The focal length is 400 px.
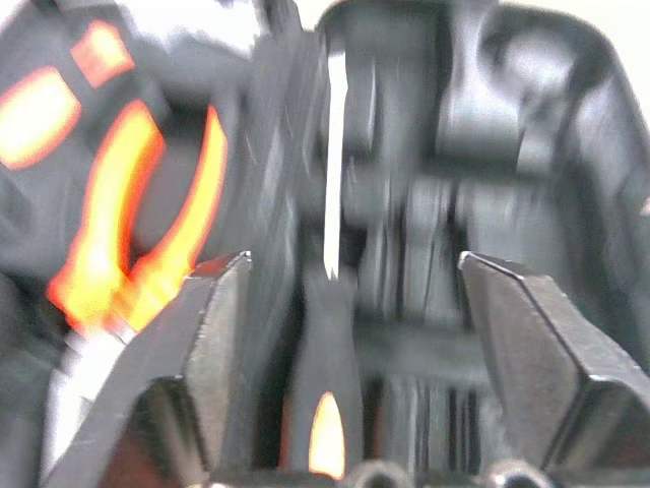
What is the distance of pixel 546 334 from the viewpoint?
6.9cm

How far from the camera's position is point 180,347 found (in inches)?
2.61

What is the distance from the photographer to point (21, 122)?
15.5 cm

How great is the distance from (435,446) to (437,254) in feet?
0.203

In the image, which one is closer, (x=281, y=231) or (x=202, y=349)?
(x=202, y=349)

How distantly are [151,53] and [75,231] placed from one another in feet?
0.303

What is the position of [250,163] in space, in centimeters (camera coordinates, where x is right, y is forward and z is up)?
(-2.8, 15.0, 3.1)

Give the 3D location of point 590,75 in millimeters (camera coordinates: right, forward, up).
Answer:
(132, 198, 85)

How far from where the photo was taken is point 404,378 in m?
0.121

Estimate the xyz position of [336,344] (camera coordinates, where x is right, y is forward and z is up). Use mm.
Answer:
(4, 120, -29)

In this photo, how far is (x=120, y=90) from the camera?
16.7cm

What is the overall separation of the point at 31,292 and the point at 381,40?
7.21 inches

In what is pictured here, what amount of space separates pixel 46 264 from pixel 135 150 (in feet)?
0.171

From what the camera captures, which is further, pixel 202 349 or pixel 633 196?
pixel 633 196

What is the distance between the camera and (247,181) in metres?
0.146

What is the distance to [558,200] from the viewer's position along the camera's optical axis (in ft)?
0.544

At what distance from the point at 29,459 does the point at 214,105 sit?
0.437 ft

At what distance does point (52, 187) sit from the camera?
143mm

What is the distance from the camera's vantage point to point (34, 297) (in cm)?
12.6

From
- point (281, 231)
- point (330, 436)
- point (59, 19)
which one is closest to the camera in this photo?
point (330, 436)

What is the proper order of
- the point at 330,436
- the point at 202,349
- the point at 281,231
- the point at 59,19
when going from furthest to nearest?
the point at 59,19 > the point at 281,231 > the point at 330,436 > the point at 202,349

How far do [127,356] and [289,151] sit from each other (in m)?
0.105

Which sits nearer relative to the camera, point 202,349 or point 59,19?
point 202,349
